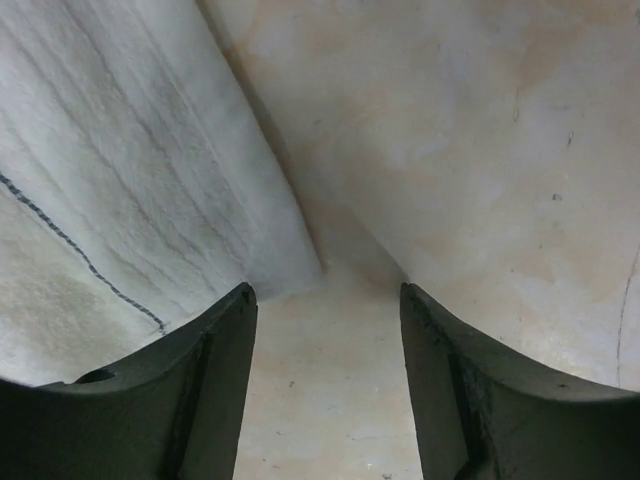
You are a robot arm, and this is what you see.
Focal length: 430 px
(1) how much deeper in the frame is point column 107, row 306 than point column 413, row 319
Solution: 4.5 cm farther.
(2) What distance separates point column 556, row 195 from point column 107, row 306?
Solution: About 16.6 cm apart.
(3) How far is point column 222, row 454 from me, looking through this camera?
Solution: That's 10.5 cm.
